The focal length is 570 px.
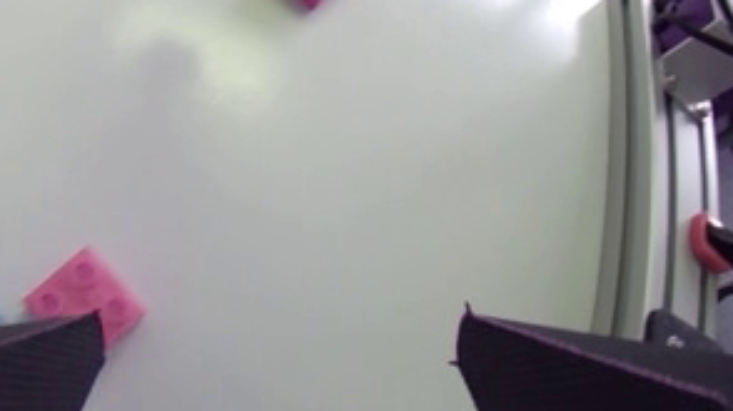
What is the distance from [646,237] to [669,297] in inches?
1.42

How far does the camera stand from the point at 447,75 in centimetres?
29.9

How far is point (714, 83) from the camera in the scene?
13.21 inches

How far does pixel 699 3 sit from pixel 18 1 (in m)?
0.405

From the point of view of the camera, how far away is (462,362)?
0.111 m

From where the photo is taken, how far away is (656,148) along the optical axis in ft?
1.009

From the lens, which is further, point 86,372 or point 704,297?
point 704,297

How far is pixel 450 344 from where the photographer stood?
25.0cm

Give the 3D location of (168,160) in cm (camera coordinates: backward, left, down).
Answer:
(-21.6, 7.9, -1.8)

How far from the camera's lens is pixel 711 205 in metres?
0.323

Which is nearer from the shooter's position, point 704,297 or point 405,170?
point 405,170

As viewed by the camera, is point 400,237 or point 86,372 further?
point 400,237

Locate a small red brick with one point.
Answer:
[83,297]

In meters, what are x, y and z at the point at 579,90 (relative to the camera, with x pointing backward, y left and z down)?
(-0.351, -0.143, -0.073)

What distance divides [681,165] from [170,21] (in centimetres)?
30.4

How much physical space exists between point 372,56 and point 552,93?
0.417 ft

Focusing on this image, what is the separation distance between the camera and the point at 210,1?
24.7 cm

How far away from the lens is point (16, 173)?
0.610 ft
